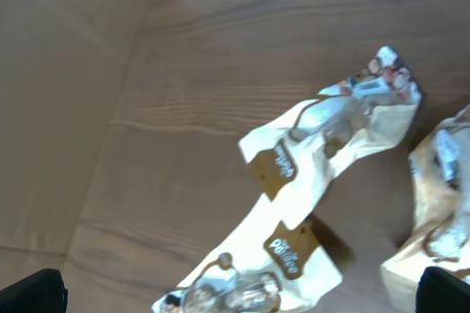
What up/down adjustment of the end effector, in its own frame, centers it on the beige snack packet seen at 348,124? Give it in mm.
52 millimeters down
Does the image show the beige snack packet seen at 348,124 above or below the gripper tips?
above
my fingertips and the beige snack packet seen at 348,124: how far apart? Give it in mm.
343 millimeters
